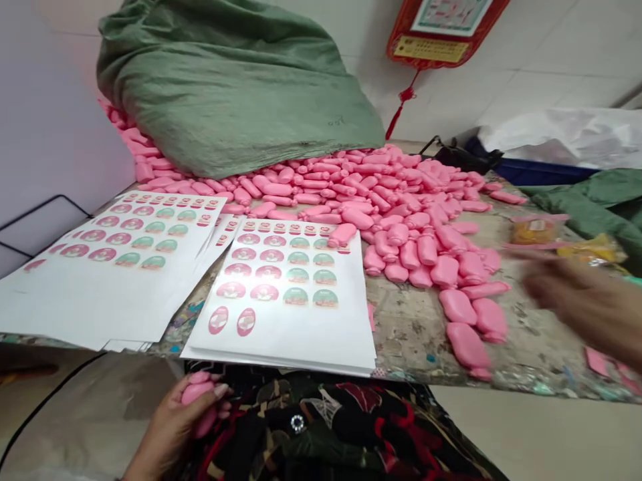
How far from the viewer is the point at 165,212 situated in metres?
0.410

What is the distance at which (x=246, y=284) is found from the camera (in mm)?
339

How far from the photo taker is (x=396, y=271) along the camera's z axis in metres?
0.423

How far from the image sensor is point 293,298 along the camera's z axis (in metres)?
0.338

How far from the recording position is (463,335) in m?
0.348

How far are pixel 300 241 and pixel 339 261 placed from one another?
9.4 centimetres

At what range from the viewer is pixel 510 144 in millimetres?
820

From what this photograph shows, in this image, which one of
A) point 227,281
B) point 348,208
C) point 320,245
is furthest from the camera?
point 348,208

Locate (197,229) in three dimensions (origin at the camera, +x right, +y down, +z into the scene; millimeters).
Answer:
(-254, -30, 400)

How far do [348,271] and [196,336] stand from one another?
0.274 meters

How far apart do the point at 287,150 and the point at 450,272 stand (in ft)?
1.704

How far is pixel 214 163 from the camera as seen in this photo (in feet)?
1.625

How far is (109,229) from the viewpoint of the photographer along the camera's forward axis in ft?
1.219

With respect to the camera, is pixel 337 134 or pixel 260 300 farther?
pixel 337 134

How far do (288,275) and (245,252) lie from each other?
0.103 metres

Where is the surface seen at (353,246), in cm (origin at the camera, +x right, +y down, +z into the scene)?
(6.4, 1.6, 44.7)

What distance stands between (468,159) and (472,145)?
18.76 inches

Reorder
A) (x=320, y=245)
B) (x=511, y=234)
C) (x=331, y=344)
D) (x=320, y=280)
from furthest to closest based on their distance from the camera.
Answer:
1. (x=511, y=234)
2. (x=320, y=245)
3. (x=320, y=280)
4. (x=331, y=344)

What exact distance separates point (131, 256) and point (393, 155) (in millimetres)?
689

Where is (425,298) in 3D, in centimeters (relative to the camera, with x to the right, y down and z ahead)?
(18.4, 13.8, 40.7)

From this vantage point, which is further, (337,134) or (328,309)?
(337,134)

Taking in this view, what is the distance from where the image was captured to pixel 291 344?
28.6 cm

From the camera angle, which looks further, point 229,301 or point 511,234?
point 511,234
